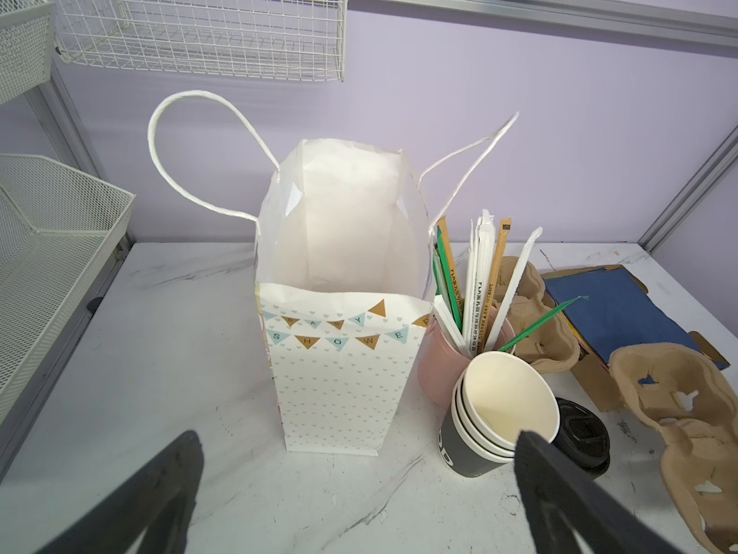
**Question:** Check which of pixel (668, 129) and pixel (55, 375) is farther from the camera.
[A] pixel (55, 375) [B] pixel (668, 129)
**Answer:** B

**Question:** Guess how far pixel (413, 71) is from the lens.
[A] 48 cm [B] 16 cm [C] 82 cm [D] 28 cm
**Answer:** A

**Question:** Which one is closer up, pixel (120, 149) or pixel (312, 153)?
[A] pixel (312, 153) [B] pixel (120, 149)
**Answer:** A

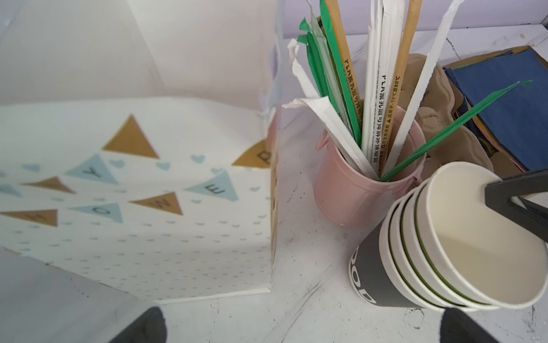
**Question:** Check which of pixel (308, 326) and pixel (476, 33) is farther from the camera.
[A] pixel (308, 326) [B] pixel (476, 33)
**Answer:** B

**Question:** Guess how far pixel (29, 149) is from the lens.
[A] 7 cm [B] 3 cm
**Answer:** A

**Question:** Which one is closer up, pixel (206, 6) or pixel (14, 186)?
[A] pixel (14, 186) [B] pixel (206, 6)
**Answer:** A

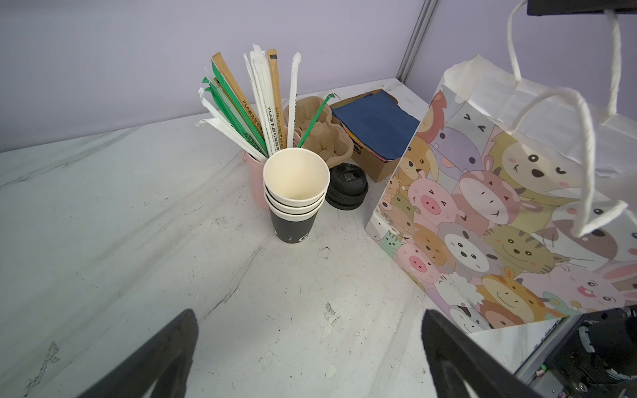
**Question:** Check which of pixel (418, 352) and pixel (488, 226) is farther from the camera.
[A] pixel (418, 352) [B] pixel (488, 226)
**Answer:** A

**Question:** Guess how far pixel (254, 136) is from the lens.
[A] 17 cm [B] 37 cm [C] 25 cm
**Answer:** B

**Question:** Which one is closer up, pixel (544, 266) or pixel (269, 115)?
[A] pixel (269, 115) [B] pixel (544, 266)
**Answer:** B

